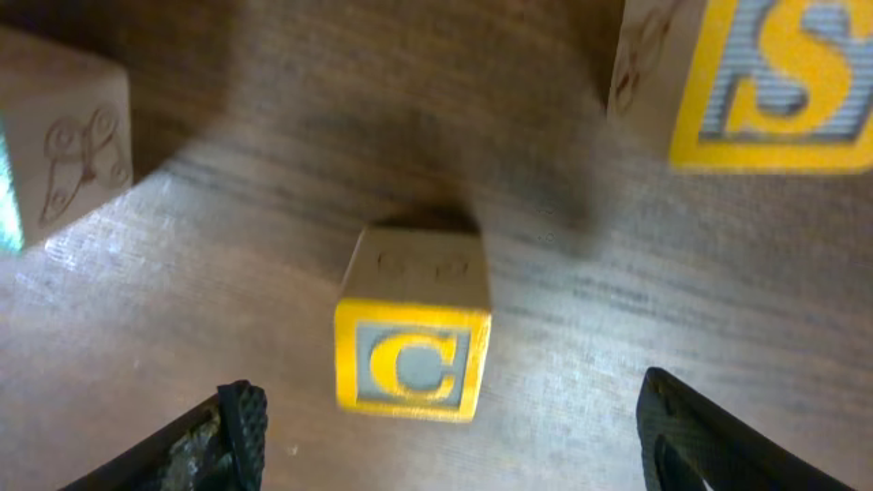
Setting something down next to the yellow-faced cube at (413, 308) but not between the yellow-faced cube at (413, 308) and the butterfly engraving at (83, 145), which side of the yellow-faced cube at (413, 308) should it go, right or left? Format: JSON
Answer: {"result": "right"}
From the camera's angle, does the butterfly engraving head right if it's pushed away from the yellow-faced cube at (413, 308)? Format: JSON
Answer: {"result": "no"}
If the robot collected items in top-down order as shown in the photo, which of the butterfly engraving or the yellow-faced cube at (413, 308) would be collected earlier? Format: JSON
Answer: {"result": "the butterfly engraving"}
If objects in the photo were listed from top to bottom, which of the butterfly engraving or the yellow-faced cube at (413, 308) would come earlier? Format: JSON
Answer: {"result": "the butterfly engraving"}
